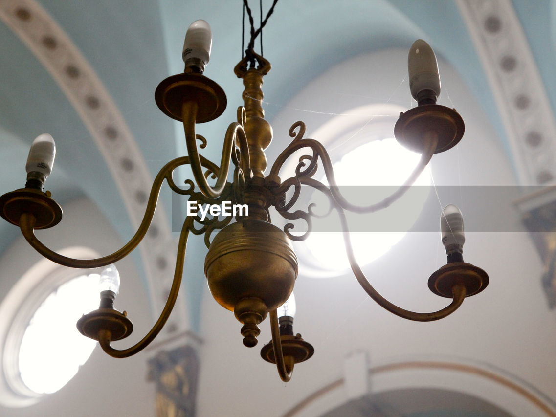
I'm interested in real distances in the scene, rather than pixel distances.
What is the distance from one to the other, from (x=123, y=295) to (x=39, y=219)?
4484 mm

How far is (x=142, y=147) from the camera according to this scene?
18.9ft

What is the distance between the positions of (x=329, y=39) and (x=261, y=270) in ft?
14.2

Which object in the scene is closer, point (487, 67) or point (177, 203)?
point (487, 67)

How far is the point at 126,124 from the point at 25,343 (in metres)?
2.81

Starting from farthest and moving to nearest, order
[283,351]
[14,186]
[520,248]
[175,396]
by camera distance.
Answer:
[14,186], [175,396], [520,248], [283,351]

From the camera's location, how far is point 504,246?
443 cm

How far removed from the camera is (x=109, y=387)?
19.0ft

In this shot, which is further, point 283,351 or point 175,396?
point 175,396

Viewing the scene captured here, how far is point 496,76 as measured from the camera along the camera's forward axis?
456 centimetres

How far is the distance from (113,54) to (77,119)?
0.70 meters

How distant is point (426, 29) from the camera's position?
196 inches

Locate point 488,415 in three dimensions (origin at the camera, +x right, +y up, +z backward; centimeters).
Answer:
(140, -138, -442)

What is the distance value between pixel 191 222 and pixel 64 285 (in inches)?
206

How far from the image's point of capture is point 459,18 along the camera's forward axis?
4.61 m

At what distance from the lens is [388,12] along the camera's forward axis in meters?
5.36

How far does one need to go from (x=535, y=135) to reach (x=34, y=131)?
4382mm

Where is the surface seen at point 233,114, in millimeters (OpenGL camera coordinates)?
(-397, 847, -5955)

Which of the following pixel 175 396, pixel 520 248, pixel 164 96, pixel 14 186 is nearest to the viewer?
pixel 164 96

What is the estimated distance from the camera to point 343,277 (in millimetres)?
5084

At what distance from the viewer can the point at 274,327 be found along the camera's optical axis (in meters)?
2.30

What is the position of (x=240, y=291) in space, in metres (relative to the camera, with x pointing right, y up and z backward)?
(-0.11, -0.24, -1.91)

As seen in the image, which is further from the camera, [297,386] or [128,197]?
[128,197]
